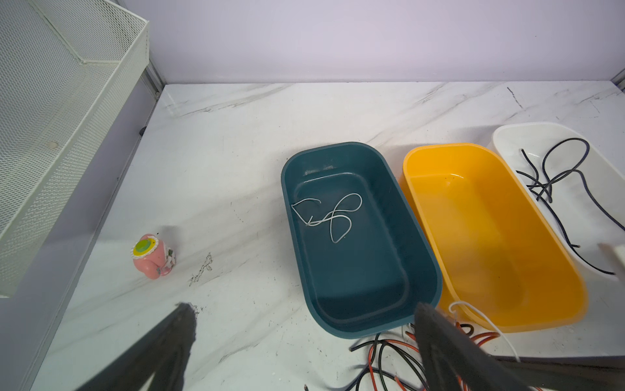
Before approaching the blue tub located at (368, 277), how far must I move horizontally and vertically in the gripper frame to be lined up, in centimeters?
right 9.0, then down 15.4
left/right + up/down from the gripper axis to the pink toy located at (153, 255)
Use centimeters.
left 19.3, then down 10.5
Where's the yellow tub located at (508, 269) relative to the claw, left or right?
right
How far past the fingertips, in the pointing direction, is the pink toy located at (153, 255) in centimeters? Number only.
15.8
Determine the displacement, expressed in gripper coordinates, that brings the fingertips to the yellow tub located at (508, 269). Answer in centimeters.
right 29.9, then down 15.0, then forward 17.5
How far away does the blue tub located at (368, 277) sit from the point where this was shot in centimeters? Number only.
31.3
